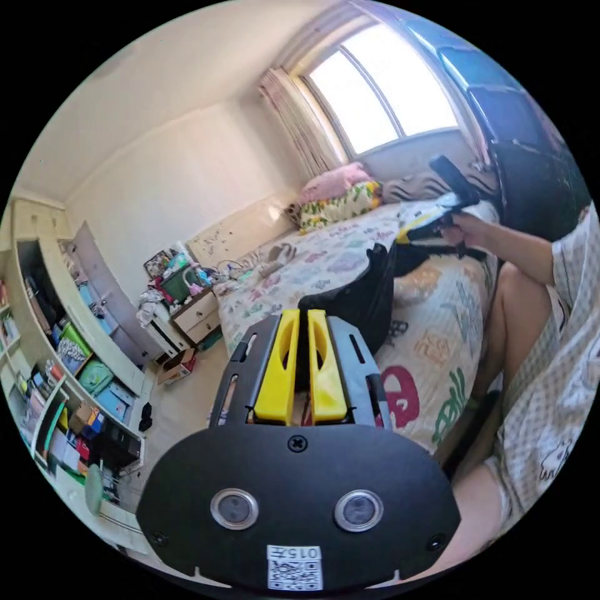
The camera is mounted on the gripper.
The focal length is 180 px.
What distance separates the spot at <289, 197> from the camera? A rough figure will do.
Roughly 242 centimetres
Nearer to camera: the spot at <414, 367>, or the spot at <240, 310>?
The spot at <414, 367>
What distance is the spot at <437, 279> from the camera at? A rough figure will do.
Roughly 39 centimetres
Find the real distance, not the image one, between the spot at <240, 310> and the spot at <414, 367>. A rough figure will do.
Roughly 82 centimetres
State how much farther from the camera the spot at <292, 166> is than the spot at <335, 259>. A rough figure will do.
Roughly 148 centimetres
